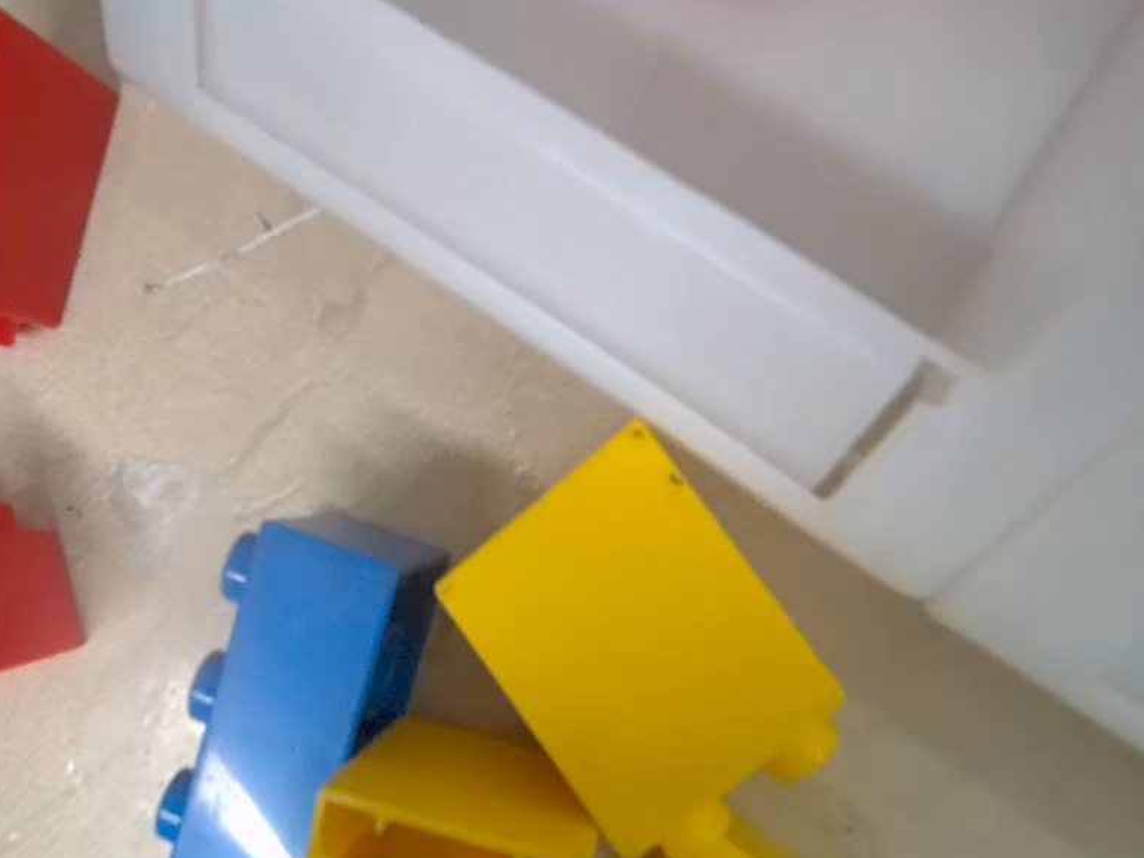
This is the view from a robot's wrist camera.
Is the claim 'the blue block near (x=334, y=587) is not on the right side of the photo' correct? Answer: Yes.
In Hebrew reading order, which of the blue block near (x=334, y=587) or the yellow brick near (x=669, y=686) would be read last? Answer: The blue block.
